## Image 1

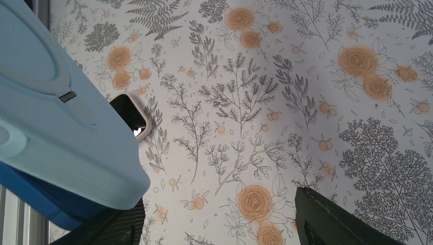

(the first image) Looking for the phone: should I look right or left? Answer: left
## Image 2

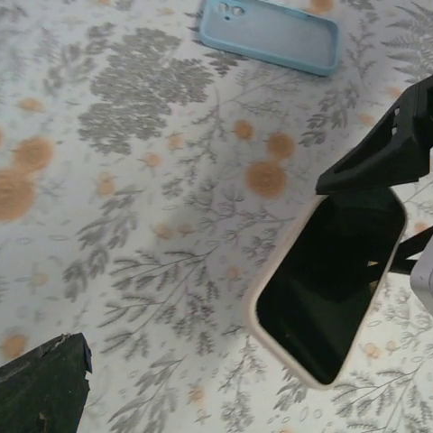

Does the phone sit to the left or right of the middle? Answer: right
